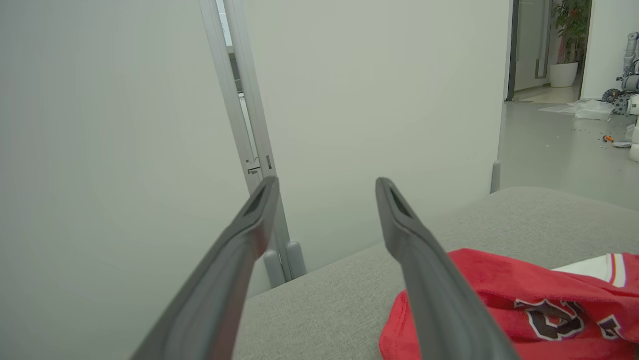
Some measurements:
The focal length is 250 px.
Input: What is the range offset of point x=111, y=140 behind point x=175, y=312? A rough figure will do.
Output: ~16 inches
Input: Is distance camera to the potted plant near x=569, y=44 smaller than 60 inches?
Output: no
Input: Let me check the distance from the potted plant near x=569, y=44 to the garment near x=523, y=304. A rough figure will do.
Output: ~213 inches
